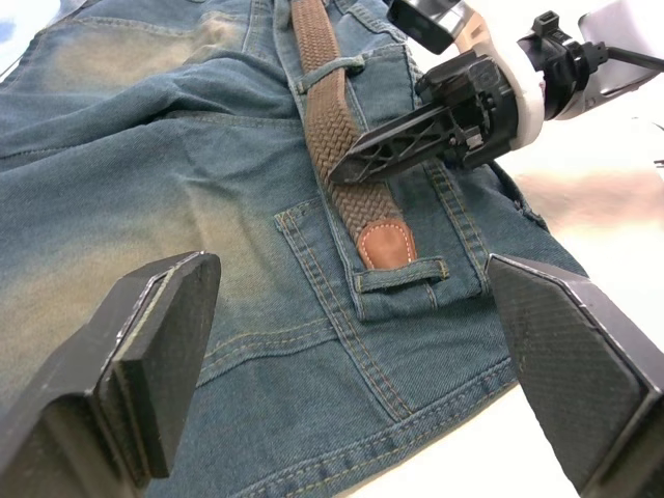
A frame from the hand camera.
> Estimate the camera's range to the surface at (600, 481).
About 0.068 m from the camera.
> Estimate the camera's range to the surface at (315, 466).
About 0.156 m from the camera.
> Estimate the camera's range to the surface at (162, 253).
About 0.223 m from the camera.
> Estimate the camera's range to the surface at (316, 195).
About 0.240 m from the camera.
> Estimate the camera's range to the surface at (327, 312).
About 0.197 m from the camera.
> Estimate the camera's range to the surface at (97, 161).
About 0.251 m from the camera.
